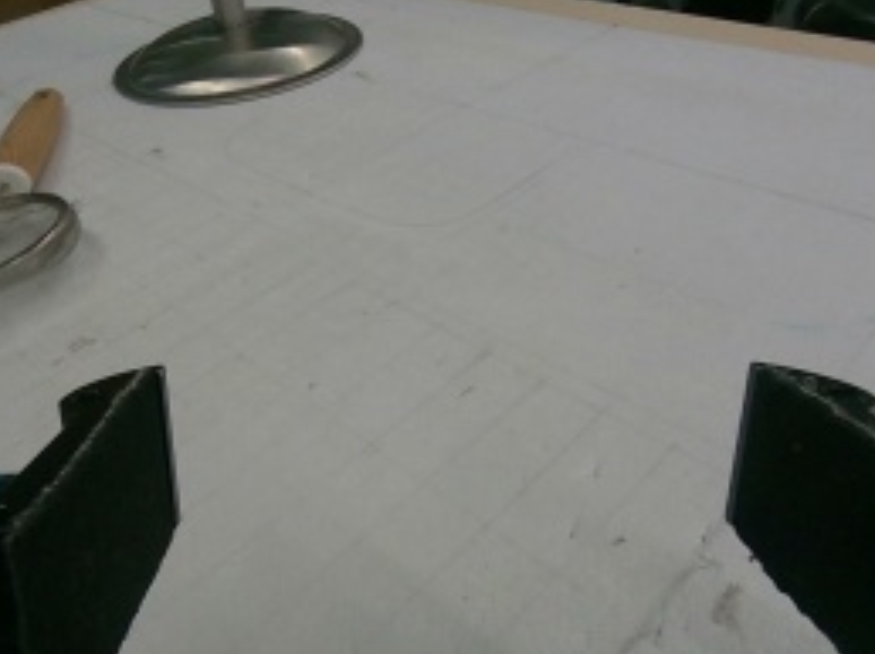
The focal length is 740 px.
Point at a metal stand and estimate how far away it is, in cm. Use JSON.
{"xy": [239, 55], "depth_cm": 41.9}
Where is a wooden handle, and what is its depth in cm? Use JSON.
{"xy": [18, 157], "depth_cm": 31.9}
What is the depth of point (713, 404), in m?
0.186
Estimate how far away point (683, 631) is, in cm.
14.3
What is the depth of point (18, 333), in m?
0.248
